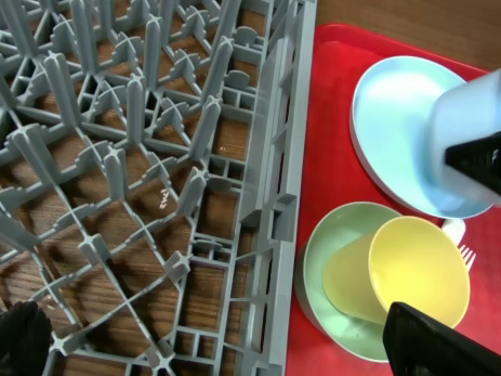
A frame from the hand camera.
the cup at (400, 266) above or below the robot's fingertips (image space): above
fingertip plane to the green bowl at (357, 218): 0.190 m
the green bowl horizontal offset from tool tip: right by 0.120 m
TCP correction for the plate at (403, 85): right by 0.208 m and up by 0.012 m
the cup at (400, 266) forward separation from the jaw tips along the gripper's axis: 0.151 m
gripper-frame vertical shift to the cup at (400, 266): down by 0.096 m
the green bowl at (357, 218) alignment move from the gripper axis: right by 0.120 m and down by 0.076 m
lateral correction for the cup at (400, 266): right
